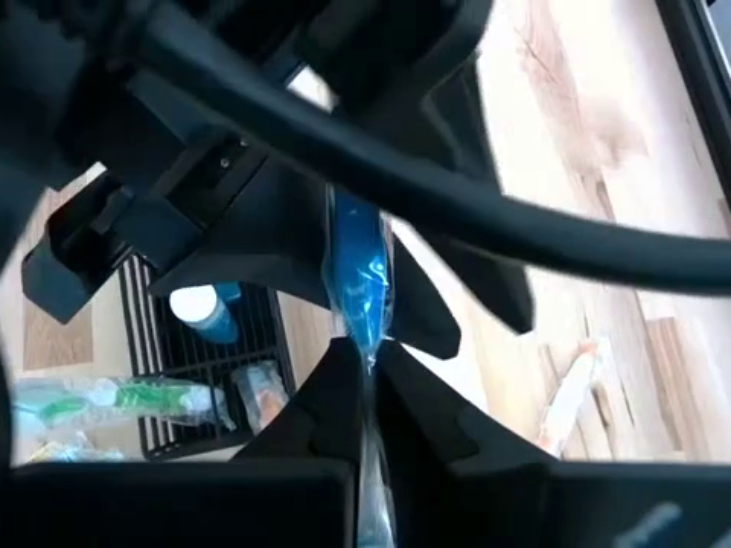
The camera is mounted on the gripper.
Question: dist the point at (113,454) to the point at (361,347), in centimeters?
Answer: As the crow flies, the point at (113,454) to the point at (361,347) is 28.0 cm.

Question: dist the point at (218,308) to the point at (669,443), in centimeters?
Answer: As the crow flies, the point at (218,308) to the point at (669,443) is 32.6 cm.

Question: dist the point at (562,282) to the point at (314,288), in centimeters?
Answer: As the crow flies, the point at (562,282) to the point at (314,288) is 30.2 cm.

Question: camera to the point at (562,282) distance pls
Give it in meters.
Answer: Seen from the camera, the point at (562,282) lies at a depth of 0.382 m.

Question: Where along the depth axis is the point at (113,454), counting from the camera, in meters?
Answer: The distance from the camera to the point at (113,454) is 0.305 m.

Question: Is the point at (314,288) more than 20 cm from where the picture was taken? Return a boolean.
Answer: False

